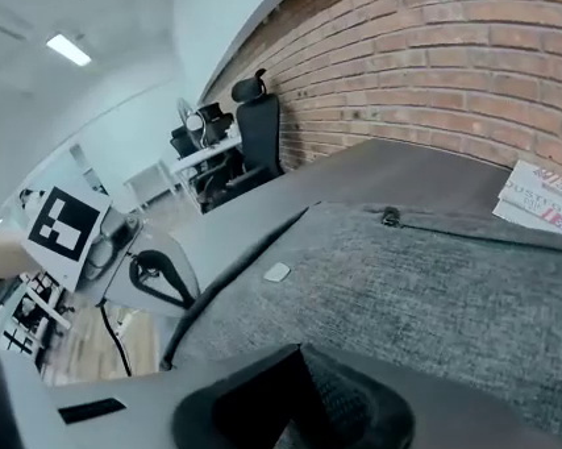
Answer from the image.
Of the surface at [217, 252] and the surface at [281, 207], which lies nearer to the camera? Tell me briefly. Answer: The closer one is the surface at [217, 252].
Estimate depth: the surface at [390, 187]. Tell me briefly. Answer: Looks like 380 mm.
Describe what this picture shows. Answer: A wide-angle view shows a grey fabric bag with a zip lying on a dark tabletop, with office chairs, a white desk and a brick wall behind it.
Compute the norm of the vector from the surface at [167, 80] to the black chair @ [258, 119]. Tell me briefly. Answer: Just about 3440 mm.
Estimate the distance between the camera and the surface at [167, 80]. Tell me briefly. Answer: Approximately 3142 mm.
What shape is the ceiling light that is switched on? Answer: A long, thin rectangle
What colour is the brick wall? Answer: The brick wall is reddish-brown with paler lines between the bricks.
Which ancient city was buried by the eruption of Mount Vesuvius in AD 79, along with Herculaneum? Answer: The Roman city of Pompeii was buried by that eruption.
